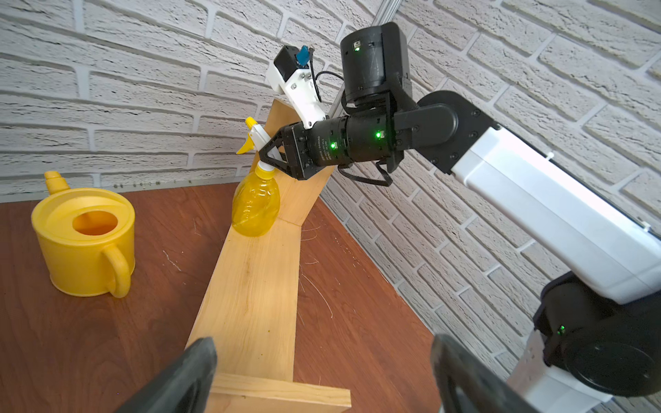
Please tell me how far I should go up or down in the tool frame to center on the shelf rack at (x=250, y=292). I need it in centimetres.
down: 19.7 centimetres
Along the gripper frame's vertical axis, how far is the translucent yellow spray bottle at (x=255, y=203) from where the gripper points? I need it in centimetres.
down: 8.8 centimetres
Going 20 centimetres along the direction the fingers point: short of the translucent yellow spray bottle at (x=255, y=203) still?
yes
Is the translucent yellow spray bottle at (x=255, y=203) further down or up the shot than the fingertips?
up
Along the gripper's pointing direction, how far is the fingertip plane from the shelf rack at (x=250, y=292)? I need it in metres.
about 0.226 metres
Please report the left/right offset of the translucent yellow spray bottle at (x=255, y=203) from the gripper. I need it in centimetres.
left: 12.5 centimetres
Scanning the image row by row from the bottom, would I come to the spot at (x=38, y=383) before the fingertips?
yes
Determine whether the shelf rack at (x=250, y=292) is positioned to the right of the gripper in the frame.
no
